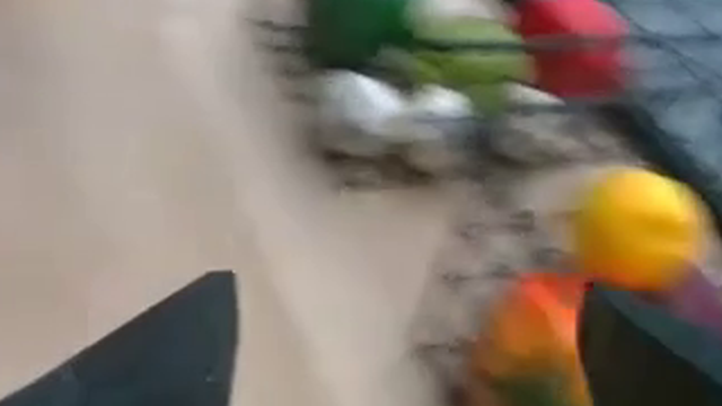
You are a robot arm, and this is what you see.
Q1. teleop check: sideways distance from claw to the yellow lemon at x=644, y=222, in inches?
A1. 4.2 inches to the right

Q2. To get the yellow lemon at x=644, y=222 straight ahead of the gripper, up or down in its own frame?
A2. down

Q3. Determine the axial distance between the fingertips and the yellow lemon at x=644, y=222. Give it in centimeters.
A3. 16.8 centimeters

